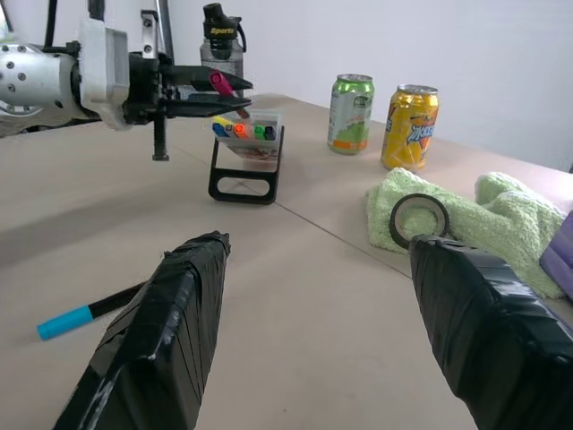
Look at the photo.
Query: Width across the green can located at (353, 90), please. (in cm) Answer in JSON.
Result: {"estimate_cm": 5.7}
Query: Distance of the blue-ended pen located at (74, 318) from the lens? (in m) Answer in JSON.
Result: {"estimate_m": 0.237}
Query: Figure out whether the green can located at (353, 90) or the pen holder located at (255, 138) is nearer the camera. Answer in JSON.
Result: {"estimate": "pen holder"}
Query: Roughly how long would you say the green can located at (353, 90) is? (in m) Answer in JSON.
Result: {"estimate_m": 0.111}
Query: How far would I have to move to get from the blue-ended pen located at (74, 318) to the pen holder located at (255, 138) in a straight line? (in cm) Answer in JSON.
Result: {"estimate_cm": 23.1}
